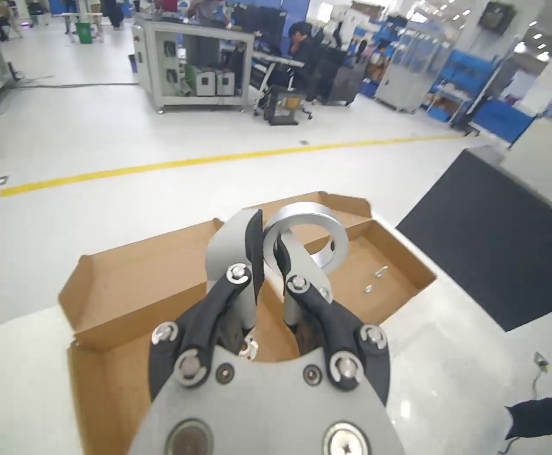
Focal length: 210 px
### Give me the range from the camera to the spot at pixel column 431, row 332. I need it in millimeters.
Somewhere near 455 mm.

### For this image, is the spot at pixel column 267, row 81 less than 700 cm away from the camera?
Yes.

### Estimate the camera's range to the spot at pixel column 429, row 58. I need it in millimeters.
It's roughly 4157 mm from the lens.

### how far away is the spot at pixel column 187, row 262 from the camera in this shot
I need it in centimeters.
About 46.0 cm from the camera.

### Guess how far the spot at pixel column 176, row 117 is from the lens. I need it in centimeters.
Looks like 265.4 cm.

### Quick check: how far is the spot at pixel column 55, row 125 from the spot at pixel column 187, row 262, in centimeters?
My estimate is 297.4 cm.

